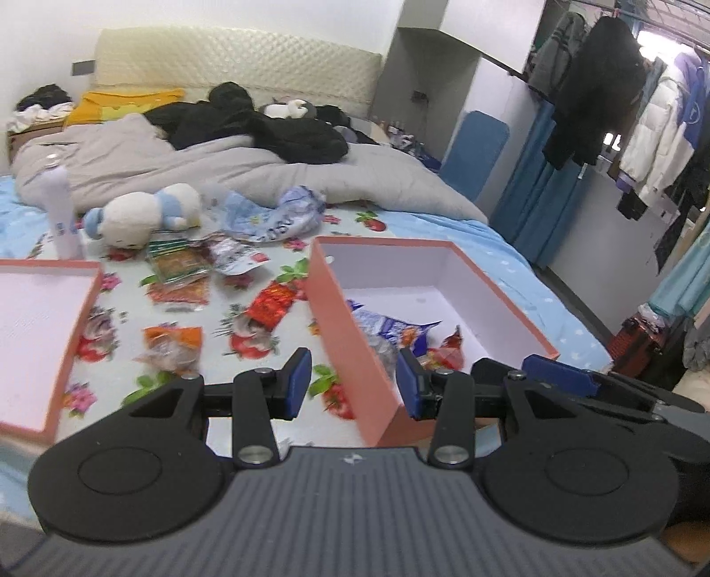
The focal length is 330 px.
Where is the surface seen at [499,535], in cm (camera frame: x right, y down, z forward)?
(2.3, 4.0, 3.6)

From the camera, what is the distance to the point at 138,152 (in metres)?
0.787

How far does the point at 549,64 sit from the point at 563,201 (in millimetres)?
1107

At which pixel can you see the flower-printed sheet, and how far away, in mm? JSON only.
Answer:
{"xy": [222, 435], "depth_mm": 346}

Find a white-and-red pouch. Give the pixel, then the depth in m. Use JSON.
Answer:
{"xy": [240, 259], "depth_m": 0.578}

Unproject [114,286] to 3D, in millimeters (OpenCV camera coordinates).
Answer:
(-428, 13, 480)

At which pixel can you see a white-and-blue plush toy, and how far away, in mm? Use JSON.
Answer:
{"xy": [142, 215], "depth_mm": 518}

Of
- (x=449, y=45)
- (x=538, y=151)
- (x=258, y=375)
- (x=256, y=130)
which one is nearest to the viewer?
(x=258, y=375)

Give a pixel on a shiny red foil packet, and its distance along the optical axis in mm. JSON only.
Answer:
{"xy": [271, 306], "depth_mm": 546}

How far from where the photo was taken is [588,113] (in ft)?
3.410

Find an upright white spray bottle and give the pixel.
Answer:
(62, 213)

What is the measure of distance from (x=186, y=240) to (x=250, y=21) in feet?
5.621

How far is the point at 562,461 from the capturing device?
5.0cm

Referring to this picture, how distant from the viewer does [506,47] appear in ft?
5.093

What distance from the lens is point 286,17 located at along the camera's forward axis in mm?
1522

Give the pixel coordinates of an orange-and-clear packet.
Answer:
[171,349]

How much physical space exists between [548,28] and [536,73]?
858 millimetres

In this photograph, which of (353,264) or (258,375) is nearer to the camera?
(258,375)

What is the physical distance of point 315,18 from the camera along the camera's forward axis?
1583 millimetres

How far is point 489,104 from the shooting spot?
1.836 m

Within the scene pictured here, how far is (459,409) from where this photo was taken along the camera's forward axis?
3.15 inches

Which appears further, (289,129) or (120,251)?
(289,129)

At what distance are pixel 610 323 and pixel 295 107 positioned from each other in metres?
2.437
